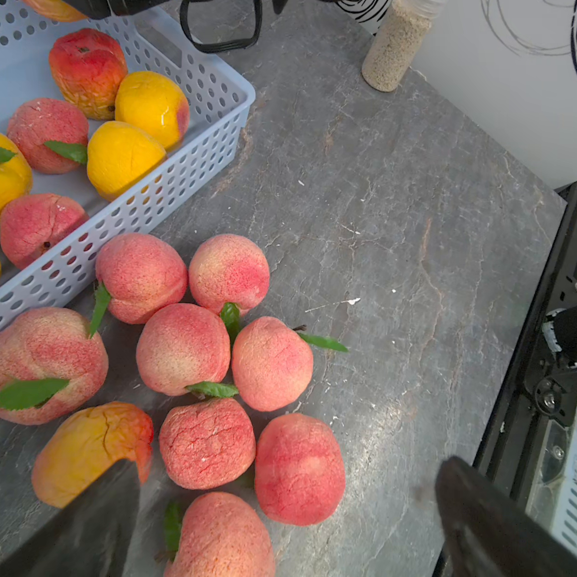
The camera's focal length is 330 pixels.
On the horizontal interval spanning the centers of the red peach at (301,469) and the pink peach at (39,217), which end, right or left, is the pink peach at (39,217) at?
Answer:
left
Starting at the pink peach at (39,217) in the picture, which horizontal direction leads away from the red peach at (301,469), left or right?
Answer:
left
